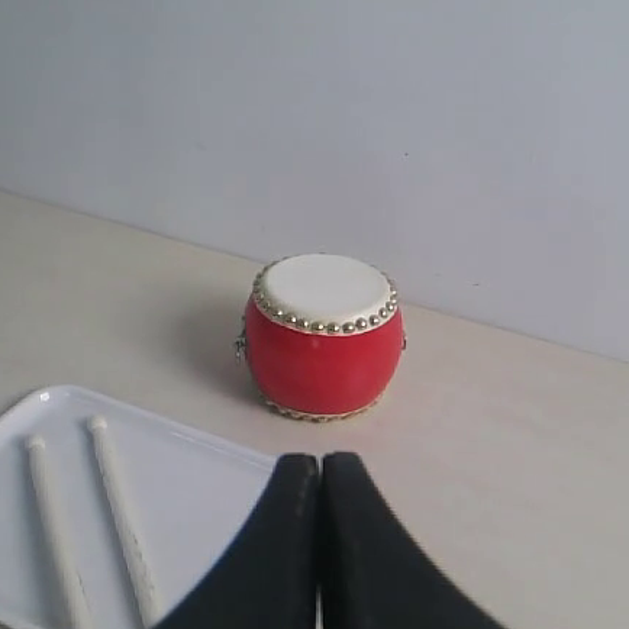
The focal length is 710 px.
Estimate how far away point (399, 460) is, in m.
0.556
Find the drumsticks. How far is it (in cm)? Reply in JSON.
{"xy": [122, 521], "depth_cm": 48.9}
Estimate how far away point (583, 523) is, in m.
0.513
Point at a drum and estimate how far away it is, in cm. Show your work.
Position in the image: (325, 338)
Edge pixels: (241, 336), (405, 336)
Apparent size = 405 − 241 = 164 px
True size ≈ 13.3 cm
Distance = focal length × true size ÷ apparent size = 710 × 13.3 ÷ 164 = 57.6 cm
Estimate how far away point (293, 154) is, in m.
0.722
